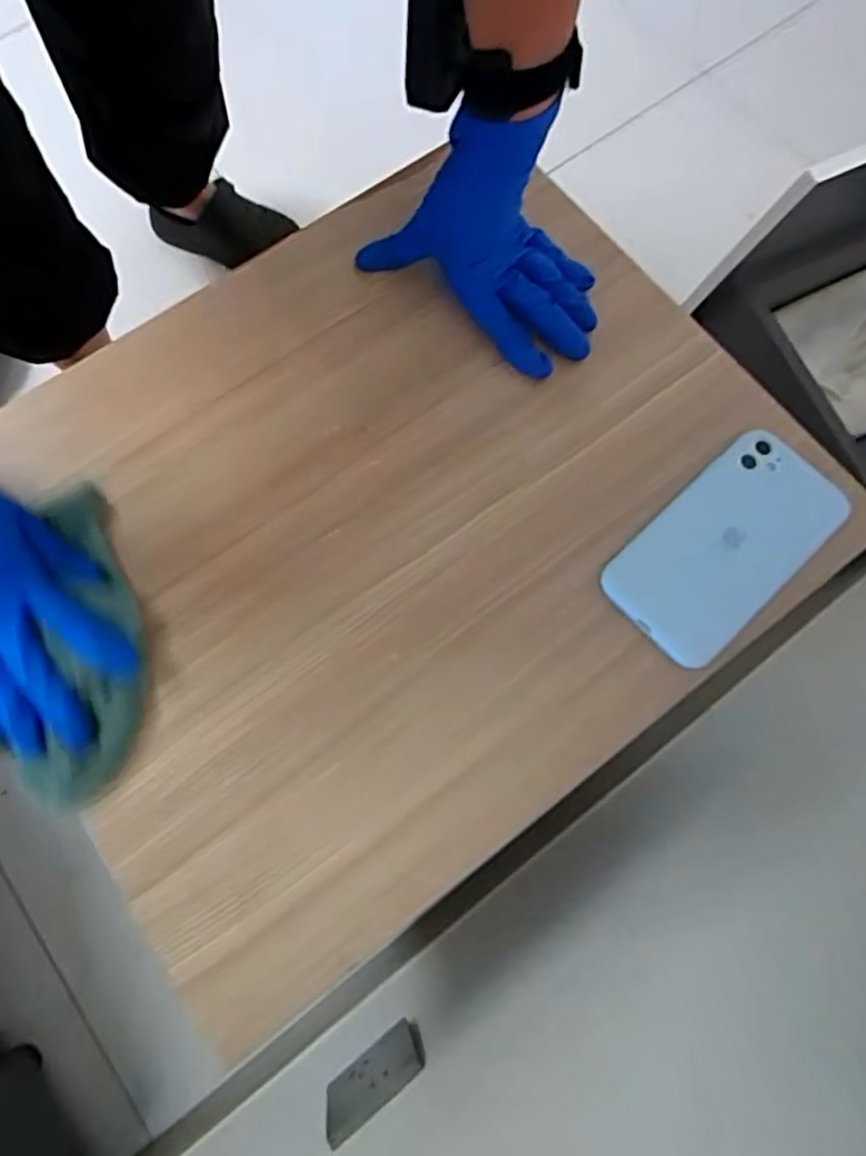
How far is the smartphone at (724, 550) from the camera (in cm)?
42.4
